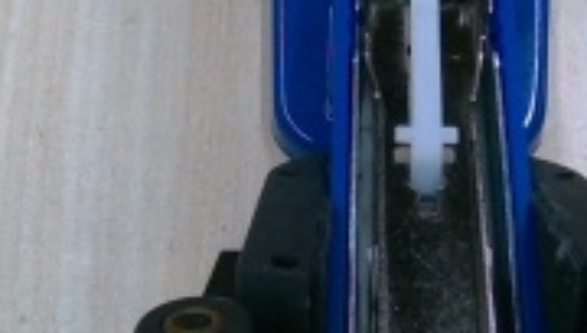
Please report the distance between the lens and the spot at 539,253. [cm] Use a full sentence.
Answer: The spot at 539,253 has a depth from the camera of 7.8 cm.
distance camera the spot at 220,1
[cm] Use a full sentence.
Answer: The spot at 220,1 has a depth from the camera of 14.3 cm.
Farther one, the spot at 145,168 or the spot at 246,266? Use a full sentence.
Answer: Of the spot at 145,168 and the spot at 246,266, the more remote from the camera is the spot at 145,168.
Of the spot at 562,194 and the spot at 158,99, which sits deeper in the scene? Use a full sentence.
Answer: Of the spot at 562,194 and the spot at 158,99, the one farther from the camera is the spot at 158,99.
Give the depth of the spot at 542,223 relative to the camera. [cm] Use a full sentence.
Answer: The distance from the camera to the spot at 542,223 comes out to 7.7 cm.
